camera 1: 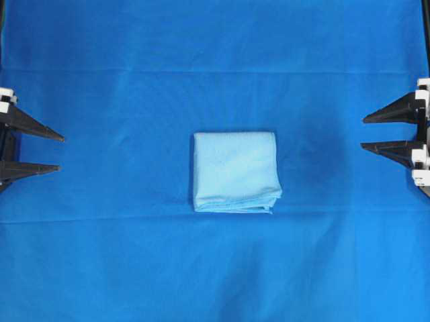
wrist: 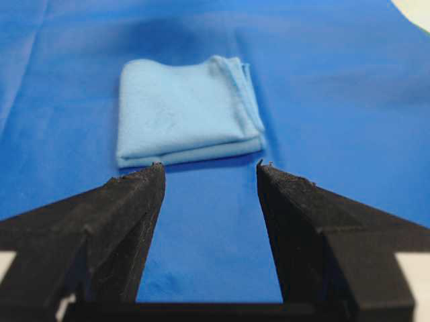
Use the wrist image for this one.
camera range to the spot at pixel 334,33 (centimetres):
56.3
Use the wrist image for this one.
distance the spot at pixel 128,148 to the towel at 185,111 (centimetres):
7.4
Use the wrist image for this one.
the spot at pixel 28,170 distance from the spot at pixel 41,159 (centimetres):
1.7
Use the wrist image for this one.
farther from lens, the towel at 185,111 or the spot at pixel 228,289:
towel at 185,111
